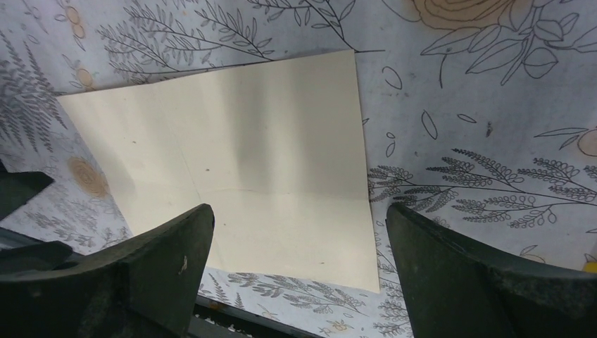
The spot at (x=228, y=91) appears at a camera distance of 15 cm.
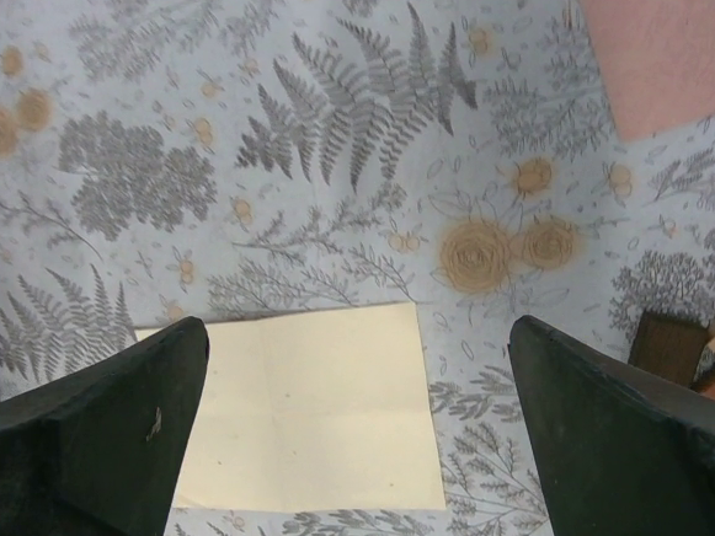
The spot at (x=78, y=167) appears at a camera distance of 38 cm.
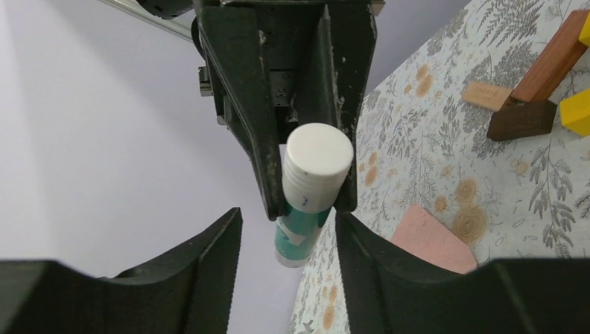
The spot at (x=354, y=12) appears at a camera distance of 13 cm.
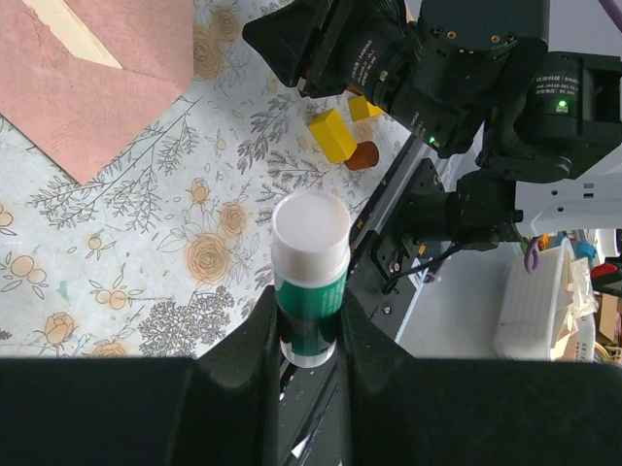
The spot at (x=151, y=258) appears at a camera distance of 31 cm.
